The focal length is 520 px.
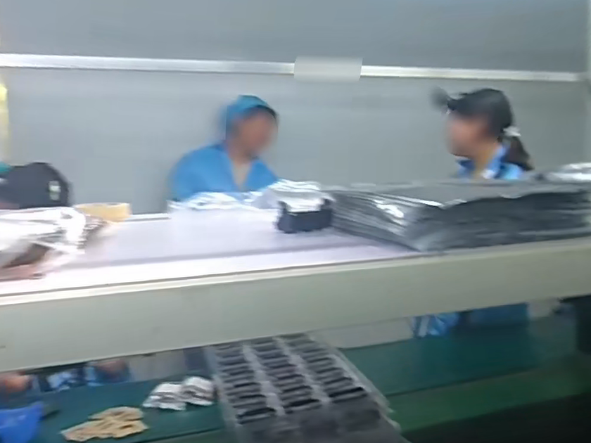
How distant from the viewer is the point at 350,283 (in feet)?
6.753

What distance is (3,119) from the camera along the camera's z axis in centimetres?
214.2

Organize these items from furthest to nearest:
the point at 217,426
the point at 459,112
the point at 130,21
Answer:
1. the point at 130,21
2. the point at 459,112
3. the point at 217,426

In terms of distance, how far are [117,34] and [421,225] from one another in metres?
1.923

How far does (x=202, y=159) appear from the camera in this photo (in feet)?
7.497

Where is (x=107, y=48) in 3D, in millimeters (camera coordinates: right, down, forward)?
(-738, -680, 2090)

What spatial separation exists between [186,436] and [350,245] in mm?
686

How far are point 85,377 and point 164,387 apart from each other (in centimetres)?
36.2

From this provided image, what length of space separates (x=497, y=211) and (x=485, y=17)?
3.515 ft

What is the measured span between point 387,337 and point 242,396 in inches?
41.11

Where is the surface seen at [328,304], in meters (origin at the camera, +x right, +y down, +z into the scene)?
(0.137, 0.337, 2.124)

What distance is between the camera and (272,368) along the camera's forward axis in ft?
3.912

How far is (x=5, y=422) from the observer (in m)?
1.040

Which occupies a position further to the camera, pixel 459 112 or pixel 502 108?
pixel 459 112

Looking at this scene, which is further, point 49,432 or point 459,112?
point 459,112

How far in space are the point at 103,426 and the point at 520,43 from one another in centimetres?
134.2

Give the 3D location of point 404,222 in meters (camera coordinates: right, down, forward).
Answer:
(0.108, 0.001, 0.520)

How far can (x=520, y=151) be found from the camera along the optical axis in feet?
5.334

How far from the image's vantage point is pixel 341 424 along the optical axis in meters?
1.024

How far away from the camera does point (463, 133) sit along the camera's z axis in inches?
64.30

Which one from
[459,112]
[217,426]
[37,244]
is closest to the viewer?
[37,244]

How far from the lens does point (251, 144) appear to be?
2.191 metres

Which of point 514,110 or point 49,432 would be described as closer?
point 49,432
